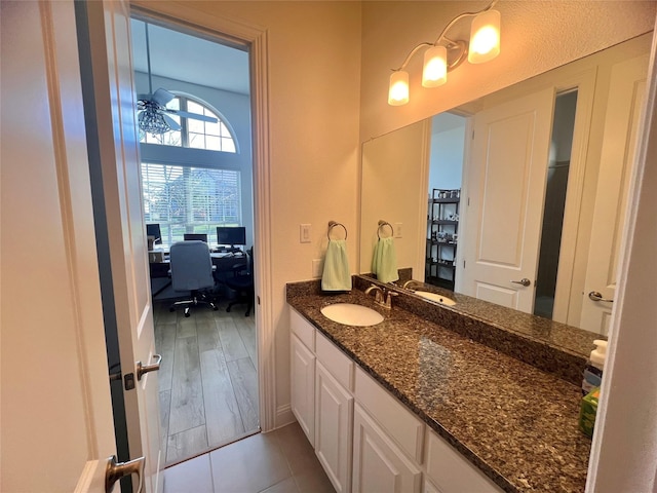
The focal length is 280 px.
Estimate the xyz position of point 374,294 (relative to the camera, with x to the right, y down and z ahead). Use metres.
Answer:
(0.30, 0.31, 1.81)

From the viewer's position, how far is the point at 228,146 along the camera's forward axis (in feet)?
15.3

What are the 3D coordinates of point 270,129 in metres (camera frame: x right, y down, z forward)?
(-0.33, -0.66, 1.57)

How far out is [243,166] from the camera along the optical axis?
470 centimetres

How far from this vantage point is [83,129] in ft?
1.72

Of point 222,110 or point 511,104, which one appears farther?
point 222,110

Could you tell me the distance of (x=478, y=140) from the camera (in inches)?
48.8

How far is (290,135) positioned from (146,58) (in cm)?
327

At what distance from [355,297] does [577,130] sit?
51.1 inches

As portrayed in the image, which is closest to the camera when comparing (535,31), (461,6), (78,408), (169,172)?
(78,408)

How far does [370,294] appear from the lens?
1817 mm

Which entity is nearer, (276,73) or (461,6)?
(461,6)

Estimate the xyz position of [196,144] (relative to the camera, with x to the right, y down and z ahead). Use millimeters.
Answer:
(-2109, -1633, 4418)

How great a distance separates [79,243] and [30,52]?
28 cm

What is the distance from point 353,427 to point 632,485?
3.04ft

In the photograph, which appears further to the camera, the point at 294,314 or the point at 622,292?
the point at 294,314

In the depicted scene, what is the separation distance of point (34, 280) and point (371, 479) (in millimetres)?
1172

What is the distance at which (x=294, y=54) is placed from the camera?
5.23ft

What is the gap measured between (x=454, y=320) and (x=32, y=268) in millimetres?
1368

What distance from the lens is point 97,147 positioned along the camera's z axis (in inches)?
34.1

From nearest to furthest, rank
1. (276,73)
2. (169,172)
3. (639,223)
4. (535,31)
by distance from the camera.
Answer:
1. (639,223)
2. (535,31)
3. (276,73)
4. (169,172)

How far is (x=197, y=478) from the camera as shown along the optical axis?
57.1 inches

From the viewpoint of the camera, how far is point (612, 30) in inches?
31.9
